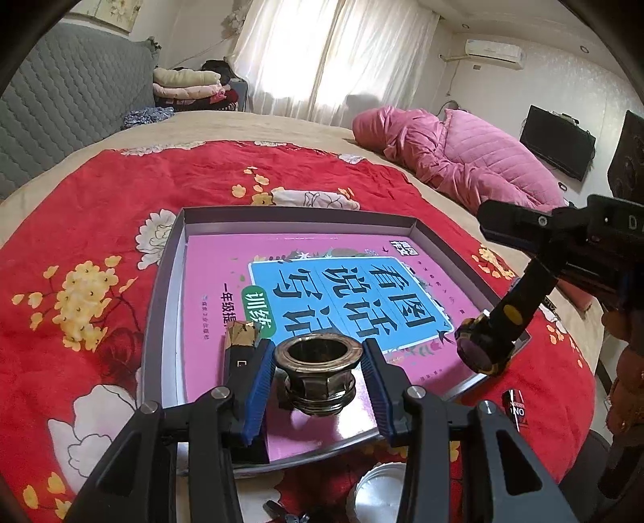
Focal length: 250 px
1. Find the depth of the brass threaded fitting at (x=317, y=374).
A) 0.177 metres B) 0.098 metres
B
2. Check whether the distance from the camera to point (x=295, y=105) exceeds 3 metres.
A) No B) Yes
A
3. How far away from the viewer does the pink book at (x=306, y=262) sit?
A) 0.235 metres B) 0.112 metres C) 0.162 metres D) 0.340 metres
A
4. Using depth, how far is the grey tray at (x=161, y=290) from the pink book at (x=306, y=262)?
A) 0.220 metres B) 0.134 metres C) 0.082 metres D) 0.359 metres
B
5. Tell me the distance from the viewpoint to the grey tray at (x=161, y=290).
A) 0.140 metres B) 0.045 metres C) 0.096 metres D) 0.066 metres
A
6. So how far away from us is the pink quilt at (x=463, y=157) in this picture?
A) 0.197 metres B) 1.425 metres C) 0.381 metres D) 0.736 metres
D
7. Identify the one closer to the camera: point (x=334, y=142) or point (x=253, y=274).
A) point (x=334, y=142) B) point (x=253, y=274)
B
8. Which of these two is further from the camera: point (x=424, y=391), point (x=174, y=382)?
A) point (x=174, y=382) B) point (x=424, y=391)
A
